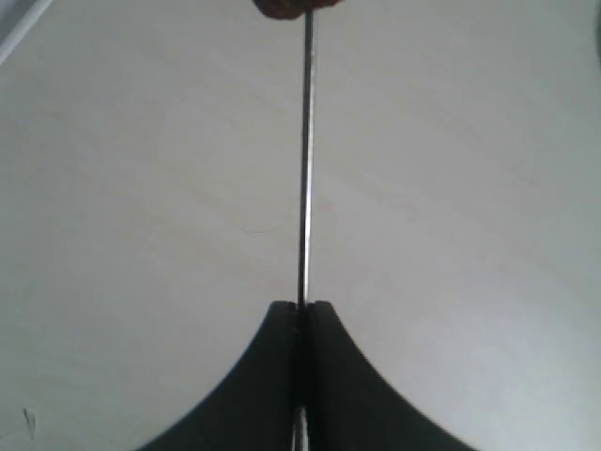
between point (556, 96) and point (375, 316) which is further from camera
point (556, 96)

Point (496, 314) — depth? (in centimetres)
38.8 cm

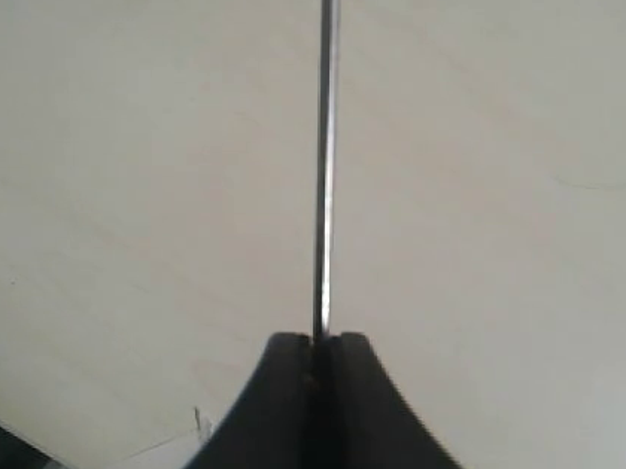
between point (337, 420) and point (494, 393) which is further from camera
point (494, 393)

Point (30, 264) — depth? (in centimetres)
27.4 cm

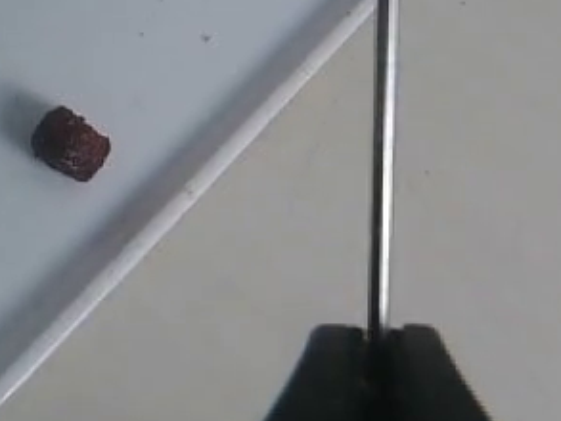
between point (110, 175) and point (404, 416) which is further from camera
point (110, 175)

Point (468, 416) — depth? (in centimetres)
9.3 cm

